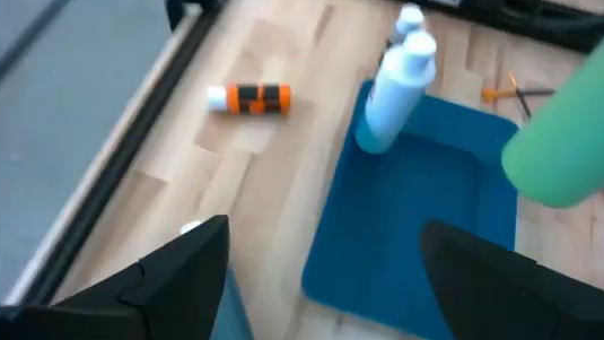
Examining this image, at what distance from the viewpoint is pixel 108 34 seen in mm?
1571

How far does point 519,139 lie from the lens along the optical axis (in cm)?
17.4

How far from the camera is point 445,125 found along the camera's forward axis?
1.437ft

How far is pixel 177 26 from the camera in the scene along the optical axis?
1.743ft

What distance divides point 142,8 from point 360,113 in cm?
162.1

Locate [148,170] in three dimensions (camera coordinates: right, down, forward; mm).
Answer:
(-178, 0, 417)

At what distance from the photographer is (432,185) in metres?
0.440

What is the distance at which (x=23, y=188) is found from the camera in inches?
49.49

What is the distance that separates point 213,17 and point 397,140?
12.12 inches

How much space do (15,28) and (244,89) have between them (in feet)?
5.580

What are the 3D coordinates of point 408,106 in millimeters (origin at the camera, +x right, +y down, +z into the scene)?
(104, -62, 362)

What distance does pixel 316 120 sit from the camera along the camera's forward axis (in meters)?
0.466

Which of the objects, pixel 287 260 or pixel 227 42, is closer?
pixel 287 260

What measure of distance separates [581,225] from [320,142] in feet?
1.068

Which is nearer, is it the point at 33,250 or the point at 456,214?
the point at 456,214

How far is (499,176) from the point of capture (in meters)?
0.413

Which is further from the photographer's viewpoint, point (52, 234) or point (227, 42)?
point (227, 42)

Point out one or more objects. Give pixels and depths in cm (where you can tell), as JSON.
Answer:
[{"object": "orange bottle", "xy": [251, 97], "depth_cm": 43.5}, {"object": "green bottle", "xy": [589, 121], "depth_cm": 14.3}, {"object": "tray", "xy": [414, 221]}]
